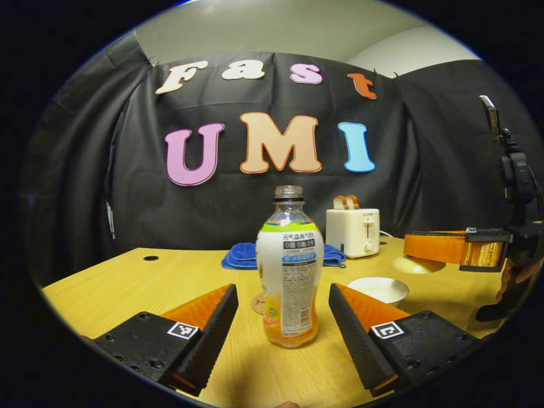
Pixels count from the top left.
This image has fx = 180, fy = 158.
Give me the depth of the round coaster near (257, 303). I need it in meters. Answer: 0.243 m
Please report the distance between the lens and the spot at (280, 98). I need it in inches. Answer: 28.1 in
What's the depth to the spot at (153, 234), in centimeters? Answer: 62.7 cm
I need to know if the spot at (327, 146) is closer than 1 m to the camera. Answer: Yes
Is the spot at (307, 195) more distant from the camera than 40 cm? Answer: Yes
